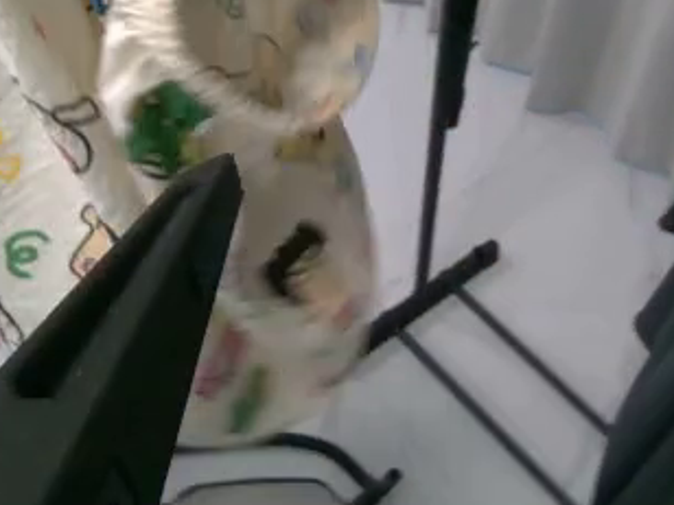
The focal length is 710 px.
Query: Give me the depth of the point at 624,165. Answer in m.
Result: 1.502 metres from the camera.
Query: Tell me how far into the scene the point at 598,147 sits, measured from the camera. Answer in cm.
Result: I'd estimate 153.6 centimetres.
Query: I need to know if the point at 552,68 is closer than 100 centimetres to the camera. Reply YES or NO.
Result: NO
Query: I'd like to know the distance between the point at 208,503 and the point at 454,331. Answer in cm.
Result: Roughly 56.2 centimetres in a straight line.
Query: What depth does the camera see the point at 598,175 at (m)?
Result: I'd estimate 1.493 metres.
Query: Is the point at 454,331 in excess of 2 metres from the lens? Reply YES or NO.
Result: NO
